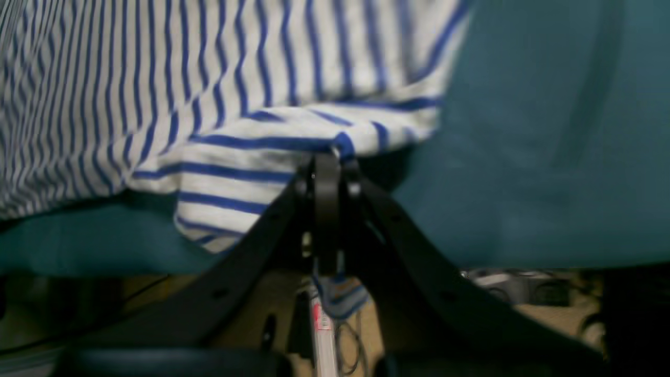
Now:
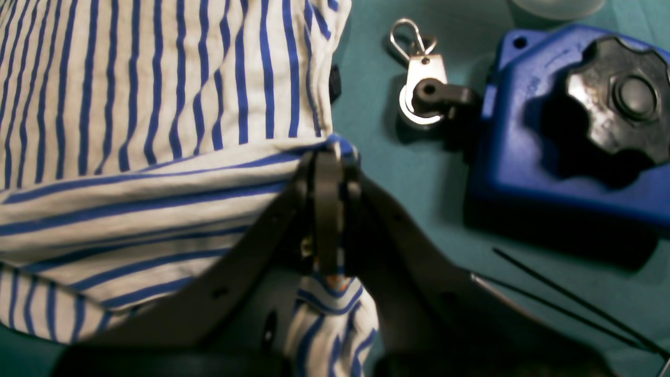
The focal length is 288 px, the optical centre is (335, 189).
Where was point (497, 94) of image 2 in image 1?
out of view
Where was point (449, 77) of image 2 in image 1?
out of view
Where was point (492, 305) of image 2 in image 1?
on the gripper
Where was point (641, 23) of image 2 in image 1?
out of view
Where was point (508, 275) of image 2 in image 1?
out of view
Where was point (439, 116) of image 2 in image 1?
out of view
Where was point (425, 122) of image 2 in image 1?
out of view
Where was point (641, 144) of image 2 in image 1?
out of view
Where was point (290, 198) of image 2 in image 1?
on the gripper
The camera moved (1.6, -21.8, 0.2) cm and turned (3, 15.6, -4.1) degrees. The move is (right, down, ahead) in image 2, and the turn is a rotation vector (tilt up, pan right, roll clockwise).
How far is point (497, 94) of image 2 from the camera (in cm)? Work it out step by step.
Same point in image 1: out of view, so can't triangulate
Estimated depth ≈ 15.6 cm
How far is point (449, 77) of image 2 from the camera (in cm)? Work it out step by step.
Same point in image 1: out of view, so can't triangulate
Estimated depth ≈ 18.8 cm
